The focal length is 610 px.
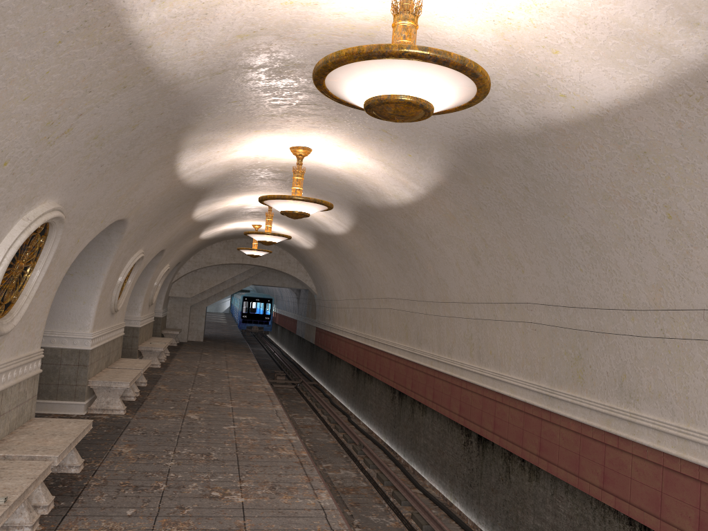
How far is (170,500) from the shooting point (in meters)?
5.82

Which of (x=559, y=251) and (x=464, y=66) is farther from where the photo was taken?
(x=559, y=251)

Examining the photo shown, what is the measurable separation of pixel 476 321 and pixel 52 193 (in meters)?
5.92

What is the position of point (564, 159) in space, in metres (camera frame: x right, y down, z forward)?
(1.79, -0.90, 5.21)

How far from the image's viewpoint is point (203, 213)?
42.2 ft

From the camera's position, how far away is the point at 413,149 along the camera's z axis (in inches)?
277

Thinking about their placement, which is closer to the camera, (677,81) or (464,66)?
(464,66)

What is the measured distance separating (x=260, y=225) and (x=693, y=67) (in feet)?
48.5

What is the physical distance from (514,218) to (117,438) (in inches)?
224

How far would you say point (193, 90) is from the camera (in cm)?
515

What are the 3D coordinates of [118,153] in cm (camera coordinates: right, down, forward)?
(-215, -102, 560)

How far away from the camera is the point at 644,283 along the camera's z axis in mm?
5210

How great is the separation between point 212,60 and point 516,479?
6.10 m

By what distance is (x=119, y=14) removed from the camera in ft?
11.0

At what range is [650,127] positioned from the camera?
418 cm

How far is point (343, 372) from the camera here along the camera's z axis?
60.2 ft

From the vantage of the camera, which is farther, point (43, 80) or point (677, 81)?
point (677, 81)

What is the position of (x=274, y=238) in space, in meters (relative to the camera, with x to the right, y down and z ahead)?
(-1.65, -0.55, 12.66)

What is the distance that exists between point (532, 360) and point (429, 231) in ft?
8.67

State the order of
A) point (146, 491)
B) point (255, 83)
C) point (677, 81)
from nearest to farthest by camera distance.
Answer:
1. point (677, 81)
2. point (255, 83)
3. point (146, 491)

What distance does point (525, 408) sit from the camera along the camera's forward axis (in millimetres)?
7484

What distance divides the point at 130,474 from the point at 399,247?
6.01 m

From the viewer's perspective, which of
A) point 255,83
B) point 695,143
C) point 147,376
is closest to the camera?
point 695,143
